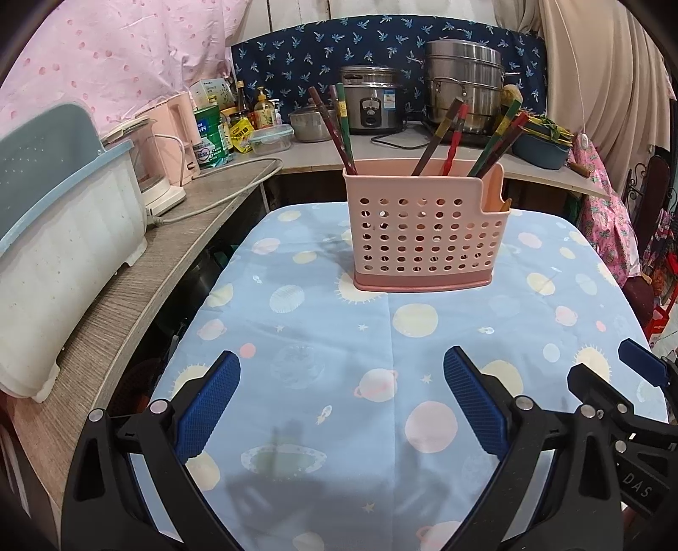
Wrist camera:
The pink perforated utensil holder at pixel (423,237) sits 10.5 inches from the camera.
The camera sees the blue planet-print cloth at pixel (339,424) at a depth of 8.0 inches.
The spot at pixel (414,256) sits 11.2 inches from the camera.
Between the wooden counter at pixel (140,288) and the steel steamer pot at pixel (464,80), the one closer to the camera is the wooden counter.
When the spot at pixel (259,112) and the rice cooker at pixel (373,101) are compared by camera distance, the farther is the spot at pixel (259,112).
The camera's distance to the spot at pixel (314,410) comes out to 8.5 inches.
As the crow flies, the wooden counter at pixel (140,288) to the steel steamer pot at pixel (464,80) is 36.5 inches.
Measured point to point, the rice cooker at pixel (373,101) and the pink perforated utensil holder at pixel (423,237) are 27.9 inches apart.
